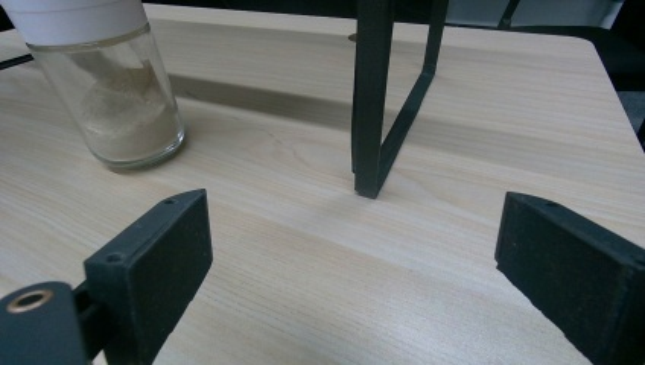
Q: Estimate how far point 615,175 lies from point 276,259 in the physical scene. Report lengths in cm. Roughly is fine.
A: about 15 cm
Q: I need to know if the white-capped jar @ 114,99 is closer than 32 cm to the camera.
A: yes
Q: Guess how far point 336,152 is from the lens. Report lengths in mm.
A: about 167 mm
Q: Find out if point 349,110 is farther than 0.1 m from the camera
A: yes
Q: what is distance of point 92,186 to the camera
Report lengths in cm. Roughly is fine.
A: about 15 cm
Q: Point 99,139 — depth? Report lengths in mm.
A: about 147 mm
